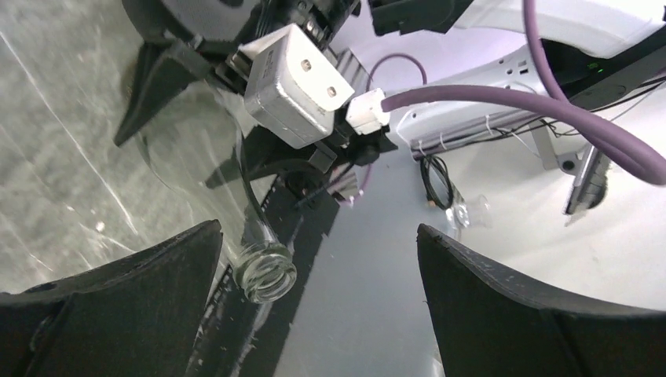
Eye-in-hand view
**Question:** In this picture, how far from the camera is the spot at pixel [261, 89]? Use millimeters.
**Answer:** 156 millimetres

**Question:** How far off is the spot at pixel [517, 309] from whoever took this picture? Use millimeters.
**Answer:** 69 millimetres

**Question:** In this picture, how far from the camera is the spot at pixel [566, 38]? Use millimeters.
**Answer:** 296 millimetres

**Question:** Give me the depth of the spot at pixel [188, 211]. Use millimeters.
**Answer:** 384 millimetres

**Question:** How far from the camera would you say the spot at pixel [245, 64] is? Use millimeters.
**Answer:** 199 millimetres

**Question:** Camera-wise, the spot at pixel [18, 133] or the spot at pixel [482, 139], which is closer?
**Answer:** The spot at pixel [18, 133]

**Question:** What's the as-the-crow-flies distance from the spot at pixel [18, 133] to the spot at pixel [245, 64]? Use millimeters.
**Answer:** 237 millimetres

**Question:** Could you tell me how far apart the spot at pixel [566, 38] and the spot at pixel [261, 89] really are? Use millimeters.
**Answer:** 291 millimetres

